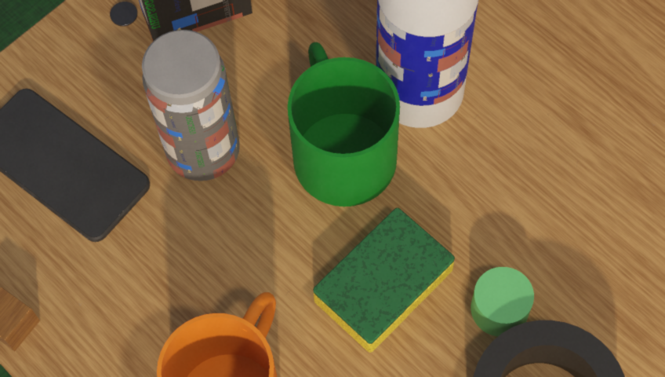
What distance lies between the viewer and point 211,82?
94.5 cm

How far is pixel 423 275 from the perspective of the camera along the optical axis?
1.007 meters

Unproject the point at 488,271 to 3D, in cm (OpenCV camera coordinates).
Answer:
(12.1, 6.4, 100.2)

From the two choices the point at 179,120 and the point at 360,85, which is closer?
the point at 179,120

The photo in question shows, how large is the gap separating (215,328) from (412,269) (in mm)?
166

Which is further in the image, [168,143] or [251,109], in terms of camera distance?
[251,109]

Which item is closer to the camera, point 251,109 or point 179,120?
point 179,120

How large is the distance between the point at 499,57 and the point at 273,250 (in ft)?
0.859

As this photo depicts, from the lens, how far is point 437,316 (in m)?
1.023

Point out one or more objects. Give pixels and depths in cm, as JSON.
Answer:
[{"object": "mug", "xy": [343, 124], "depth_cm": 108.9}, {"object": "block", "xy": [15, 320], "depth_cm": 99.6}]

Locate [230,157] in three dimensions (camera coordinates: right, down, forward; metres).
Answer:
(-0.083, -0.025, 1.059)

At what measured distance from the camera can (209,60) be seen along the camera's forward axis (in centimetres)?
95.1

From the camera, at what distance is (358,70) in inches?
40.18

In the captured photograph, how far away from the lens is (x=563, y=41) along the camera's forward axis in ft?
3.682

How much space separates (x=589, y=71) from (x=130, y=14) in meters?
0.403

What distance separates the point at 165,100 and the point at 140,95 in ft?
0.549

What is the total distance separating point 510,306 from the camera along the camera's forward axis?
99.0 centimetres

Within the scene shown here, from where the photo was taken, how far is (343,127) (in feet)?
3.569
